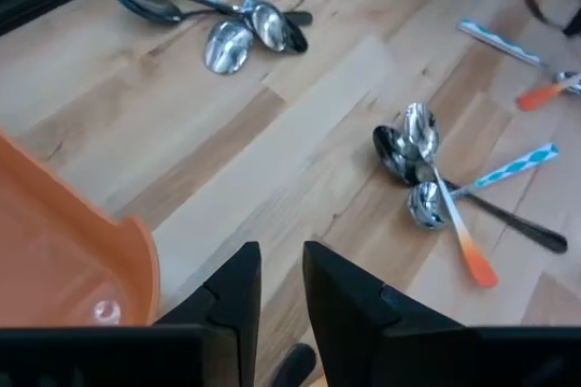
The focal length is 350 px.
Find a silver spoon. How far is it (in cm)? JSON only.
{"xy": [230, 37], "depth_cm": 34.2}
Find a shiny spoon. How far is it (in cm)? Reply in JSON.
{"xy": [420, 118], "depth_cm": 31.9}
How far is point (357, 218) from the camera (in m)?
0.292
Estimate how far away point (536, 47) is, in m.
0.425
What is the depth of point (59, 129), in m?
0.281
